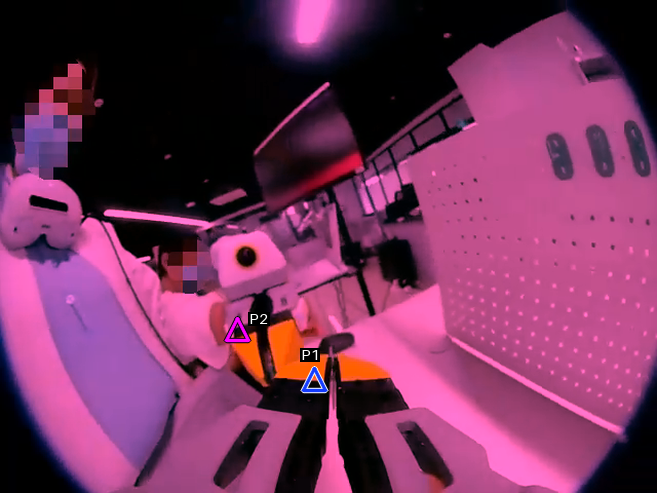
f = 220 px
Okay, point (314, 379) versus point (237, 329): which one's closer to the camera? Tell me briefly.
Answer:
Out of point (314, 379) and point (237, 329), closest to the camera is point (314, 379).
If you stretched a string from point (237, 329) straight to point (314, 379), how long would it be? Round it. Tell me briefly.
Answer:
Straight-line distance, point (237, 329) to point (314, 379): 12 centimetres.
